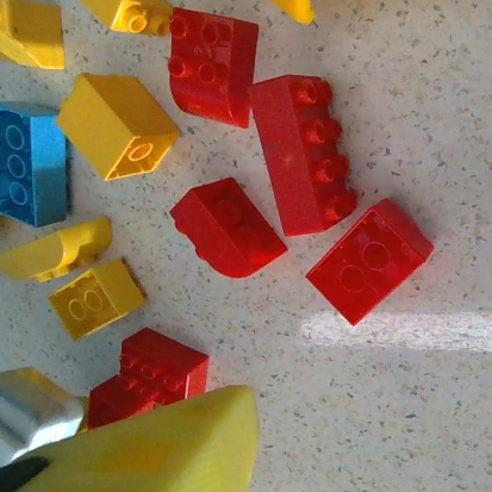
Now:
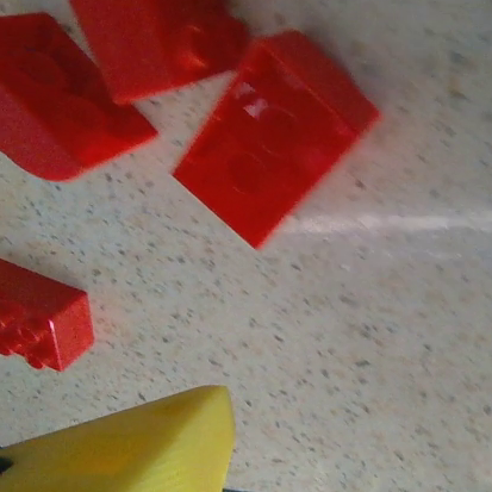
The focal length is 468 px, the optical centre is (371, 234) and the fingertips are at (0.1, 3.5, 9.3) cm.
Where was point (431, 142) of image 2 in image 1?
[463, 264]
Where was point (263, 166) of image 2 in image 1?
[364, 275]
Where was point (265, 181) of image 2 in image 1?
[364, 284]
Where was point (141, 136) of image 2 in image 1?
[278, 251]
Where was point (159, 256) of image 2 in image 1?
[270, 331]
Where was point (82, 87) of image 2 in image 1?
[246, 220]
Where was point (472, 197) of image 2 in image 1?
[488, 298]
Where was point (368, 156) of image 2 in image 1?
[424, 271]
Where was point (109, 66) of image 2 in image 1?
[289, 217]
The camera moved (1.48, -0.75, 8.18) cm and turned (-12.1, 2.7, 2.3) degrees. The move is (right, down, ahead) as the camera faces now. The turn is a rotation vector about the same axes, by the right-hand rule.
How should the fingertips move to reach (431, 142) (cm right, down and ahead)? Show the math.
In image 1: (463, 264)
Lens distortion: small
Corrected for the turn = (463, 264) rotated by (12.1, -2.7, -2.3) degrees = (440, 161)
Parallax in y = 161 - 142 = 19 px
Pixels from centre = 161 - 234 = -73 px
Depth = (focal length * move down - pixels from centre * move ahead) / parallax = (468 * (-0.75) - (-73) * 8.18) / 19 = (-351 - (-597.14)) / 19 = 246.14 / 19 = 13.0 cm
Right of the camera = (x - centre x) * depth / focal length = (431 - 371) * 13.0 / 468 = 1.7 cm
Down from the camera = (y - centre y) * depth / focal length = (142 - 234) * 13.0 / 468 = -2.6 cm
From the fingertips = (right, down, depth) - fingertips = (1.7, -2.6, 13.0) - (0.1, 3.5, 9.3) = (1.6, -6.1, 3.7) cm
Would closing now pinch that exact spot? no
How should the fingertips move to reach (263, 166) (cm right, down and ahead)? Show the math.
In image 1: (364, 275)
Lens distortion: small
Corrected for the turn = (364, 275) rotated by (12.1, -2.7, -2.3) degrees = (341, 176)
Parallax in x = 341 - 263 = 78 px
Pixels from centre = 341 - 371 = -30 px
Depth = (focal length * move right - pixels from centre * move ahead) / parallax = (468 * 1.48 - (-30) * 8.18) / 78 = (692.64 - (-245.4)) / 78 = 938.04 / 78 = 12.0 cm
Right of the camera = (x - centre x) * depth / focal length = (263 - 371) * 12.0 / 468 = -2.8 cm
Down from the camera = (y - centre y) * depth / focal length = (166 - 234) * 12.0 / 468 = -1.7 cm
From the fingertips = (right, down, depth) - fingertips = (-2.8, -1.7, 12.0) - (0.1, 3.5, 9.3) = (-2.9, -5.2, 2.7) cm
Would closing now pinch that exact spot? no
